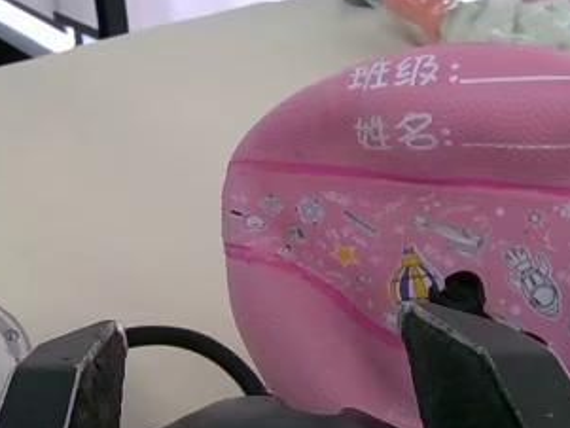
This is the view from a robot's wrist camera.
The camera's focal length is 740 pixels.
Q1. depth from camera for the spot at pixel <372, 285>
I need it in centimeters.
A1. Around 24 centimeters.

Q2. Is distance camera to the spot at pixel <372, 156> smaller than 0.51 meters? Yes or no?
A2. Yes

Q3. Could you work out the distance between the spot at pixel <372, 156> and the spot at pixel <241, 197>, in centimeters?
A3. My estimate is 5 centimeters.

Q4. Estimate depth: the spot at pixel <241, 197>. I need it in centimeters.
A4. It's about 26 centimeters away.

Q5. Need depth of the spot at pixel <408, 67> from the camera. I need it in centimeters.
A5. Estimated at 25 centimeters.

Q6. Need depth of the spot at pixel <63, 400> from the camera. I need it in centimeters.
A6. It's 7 centimeters away.

